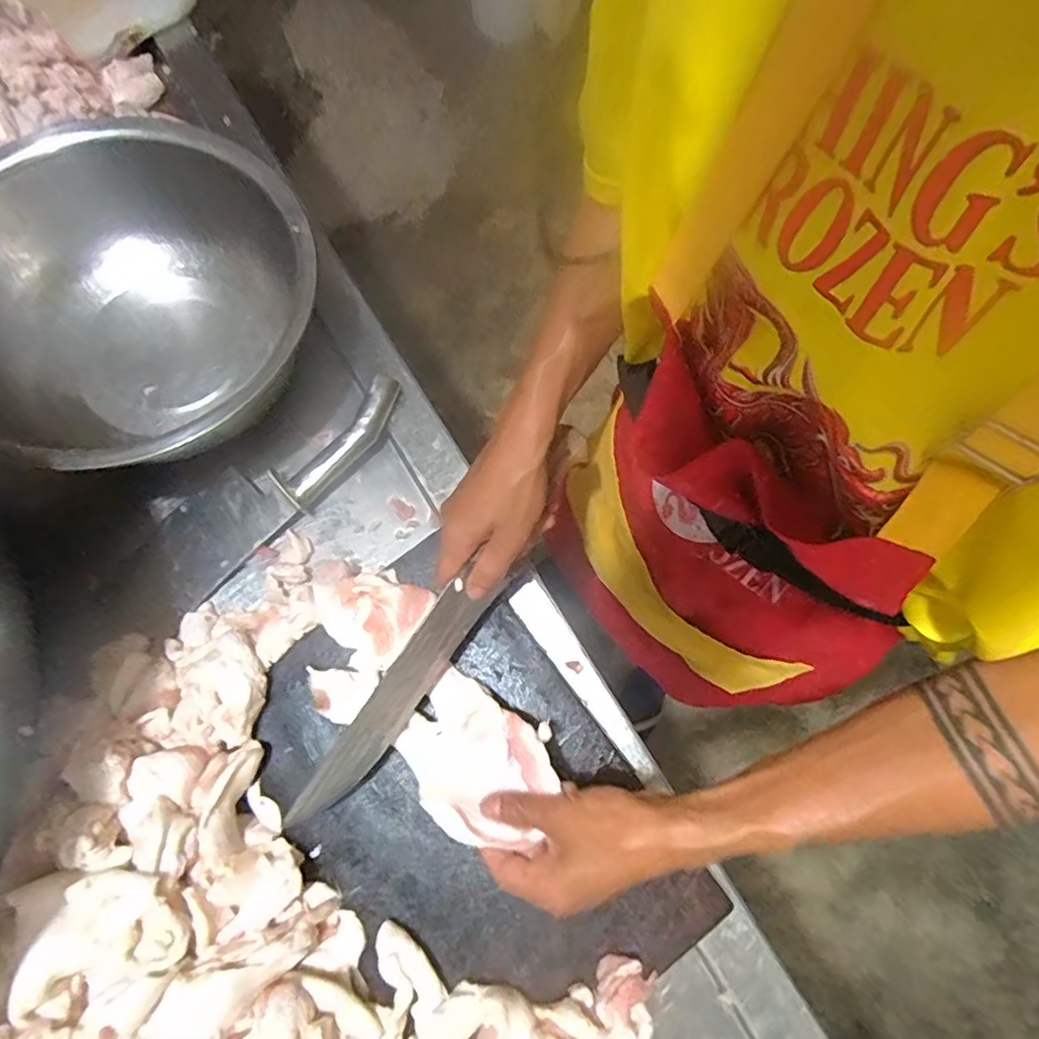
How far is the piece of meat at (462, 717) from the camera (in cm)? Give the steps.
Opposite edges: (315, 569), (551, 793)
True size ≈ 25.5 cm
Apparent size = sqrt((551 - 315)^2 + (793 - 569)^2) = 325 px
Focal length ≈ 610 px
Depth = focal length * true size / apparent size = 610 * 25.5 / 325 = 47.9 cm
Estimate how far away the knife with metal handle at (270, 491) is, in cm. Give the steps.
Opposite edges: (171, 573), (395, 378)
True size ≈ 28.2 cm
Apparent size = sqrt((395 - 171)^2 + (573 - 378)^2) = 297 px
Depth = focal length * true size / apparent size = 610 * 28.2 / 297 = 57.9 cm
